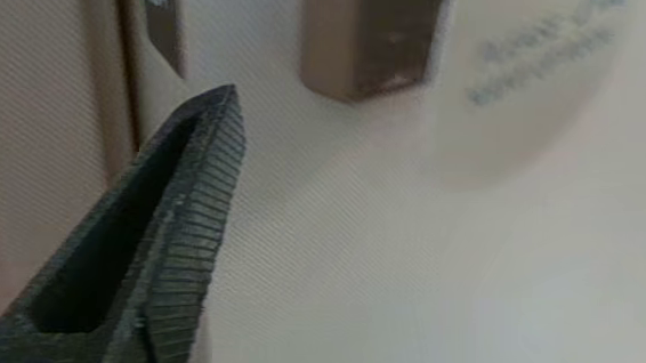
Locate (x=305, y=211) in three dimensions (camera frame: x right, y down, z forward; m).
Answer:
(-0.006, 0.011, 0.280)

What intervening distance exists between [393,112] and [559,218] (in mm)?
163

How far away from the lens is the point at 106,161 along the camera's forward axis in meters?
0.252

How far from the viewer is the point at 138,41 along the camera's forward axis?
22.5cm

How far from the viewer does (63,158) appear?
244 millimetres

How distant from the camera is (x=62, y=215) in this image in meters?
0.256

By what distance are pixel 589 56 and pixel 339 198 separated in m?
0.109

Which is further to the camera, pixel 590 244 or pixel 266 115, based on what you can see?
pixel 590 244

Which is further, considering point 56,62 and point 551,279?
point 551,279

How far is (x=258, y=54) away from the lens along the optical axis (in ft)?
0.752

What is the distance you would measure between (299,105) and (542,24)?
3.45 inches

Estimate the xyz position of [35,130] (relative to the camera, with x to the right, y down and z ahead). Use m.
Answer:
(-0.084, -0.016, 0.235)

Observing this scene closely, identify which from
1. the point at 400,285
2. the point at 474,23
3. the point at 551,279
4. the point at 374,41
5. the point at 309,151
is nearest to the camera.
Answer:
the point at 474,23

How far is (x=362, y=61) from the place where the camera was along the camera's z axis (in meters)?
0.219

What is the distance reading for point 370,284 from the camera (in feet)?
1.081

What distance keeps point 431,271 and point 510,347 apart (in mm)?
134

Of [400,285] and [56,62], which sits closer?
[56,62]

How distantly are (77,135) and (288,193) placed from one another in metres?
0.072

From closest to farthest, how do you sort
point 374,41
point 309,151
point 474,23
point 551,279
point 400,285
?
1. point 474,23
2. point 374,41
3. point 309,151
4. point 400,285
5. point 551,279

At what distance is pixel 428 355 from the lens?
0.396 meters

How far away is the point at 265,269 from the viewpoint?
287 millimetres

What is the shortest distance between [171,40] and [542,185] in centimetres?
21.4

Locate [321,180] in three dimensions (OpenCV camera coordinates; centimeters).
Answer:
(0.0, 0.0, 27.5)
